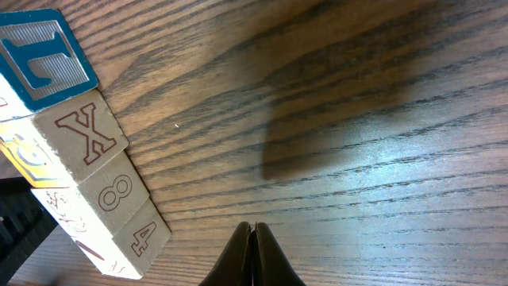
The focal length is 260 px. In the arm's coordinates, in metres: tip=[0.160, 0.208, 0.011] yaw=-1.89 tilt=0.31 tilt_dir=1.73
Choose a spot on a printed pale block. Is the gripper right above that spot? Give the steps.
Printed pale block: at (92, 207)
Going straight down, the gripper lands at: (265, 194)
Gap right in the picture ≈ -0.066 m
Gap up in the picture ≈ 0.000 m
Picture right, in the arm's axes = (cos(yaw), sin(yaw)) = (cos(-1.89), sin(-1.89)) = (-0.314, -0.949)
Picture up, in the arm's axes = (-sin(yaw), cos(yaw)) = (0.949, -0.314)
Move = gap right × picture right + gap up × picture up = -0.066 × (-0.314, -0.949) + 0.000 × (0.949, -0.314) = (0.021, 0.063) m
New position = tip + move = (0.160, 0.208) + (0.021, 0.063) = (0.181, 0.271) m
Distance to move = √(0.021² + 0.063²) = 0.066 m
Lined up (within 0.02 m)? 0.066 ≥ 0.02, so no
